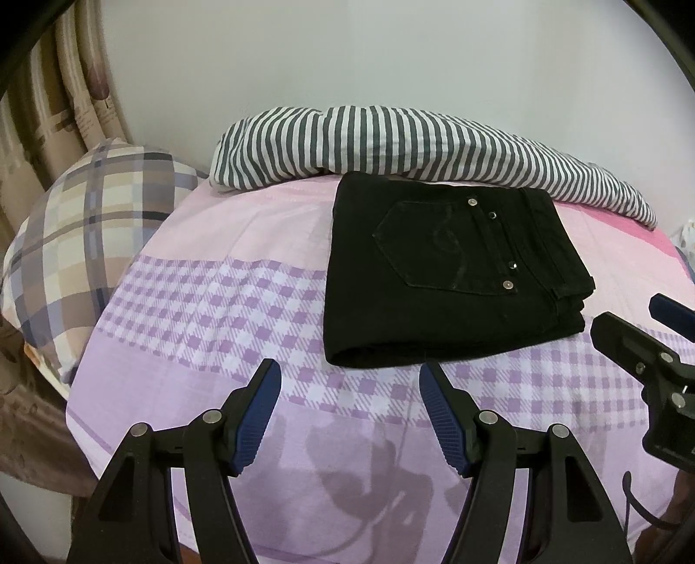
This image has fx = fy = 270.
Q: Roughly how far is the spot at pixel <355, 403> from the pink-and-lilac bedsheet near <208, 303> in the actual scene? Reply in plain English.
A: Just about 7.2 in.
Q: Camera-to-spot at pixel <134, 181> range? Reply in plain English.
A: Roughly 13.5 in from the viewpoint.
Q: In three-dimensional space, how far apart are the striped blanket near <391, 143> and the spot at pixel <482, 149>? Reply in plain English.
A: That's roughly 5.5 in.
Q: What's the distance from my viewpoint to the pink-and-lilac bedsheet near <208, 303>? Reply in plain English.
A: Somewhere near 10.1 in.
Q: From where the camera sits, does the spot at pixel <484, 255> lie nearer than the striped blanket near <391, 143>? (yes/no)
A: yes
